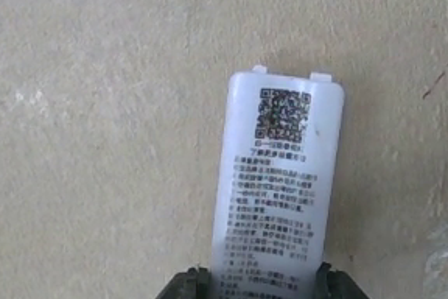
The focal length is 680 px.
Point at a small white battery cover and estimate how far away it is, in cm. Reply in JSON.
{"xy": [279, 193], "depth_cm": 14.2}
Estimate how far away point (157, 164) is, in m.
0.162
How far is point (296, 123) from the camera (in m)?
0.140
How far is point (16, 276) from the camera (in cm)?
17.4
